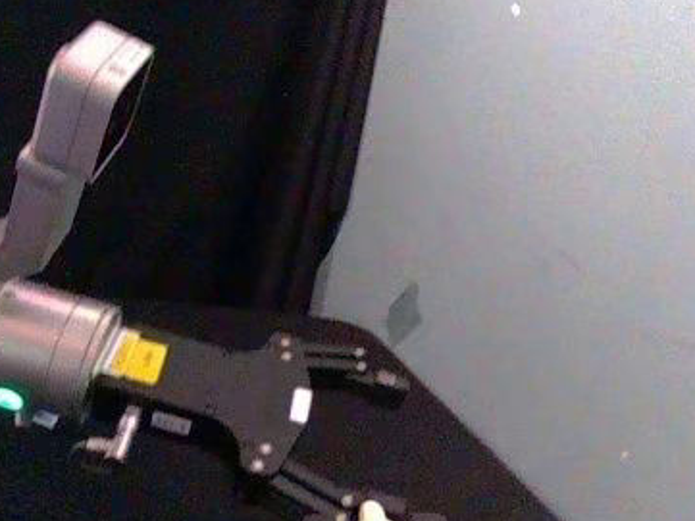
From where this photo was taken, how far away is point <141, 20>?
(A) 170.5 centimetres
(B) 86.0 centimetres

B

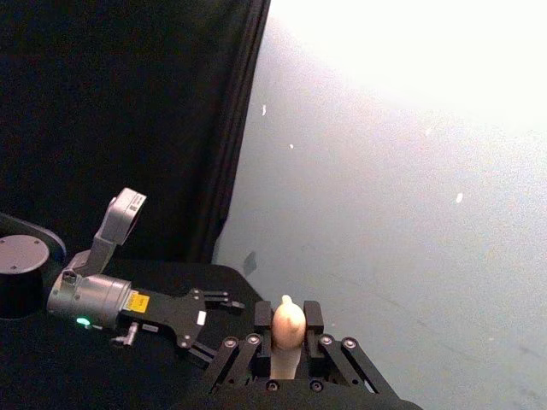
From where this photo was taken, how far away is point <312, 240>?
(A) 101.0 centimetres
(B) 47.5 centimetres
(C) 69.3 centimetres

C

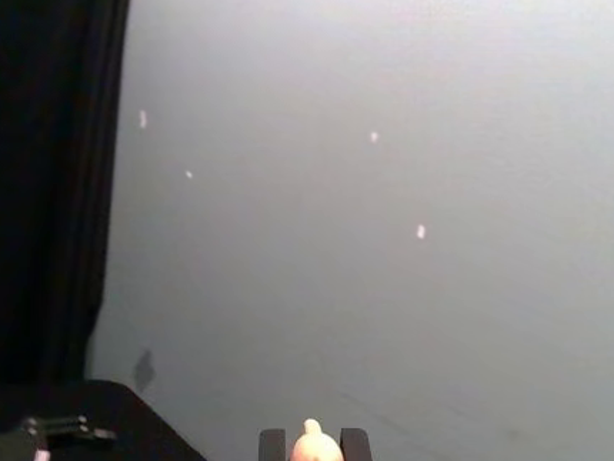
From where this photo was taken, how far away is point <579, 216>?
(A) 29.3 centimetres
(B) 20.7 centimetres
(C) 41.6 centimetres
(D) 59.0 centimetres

C

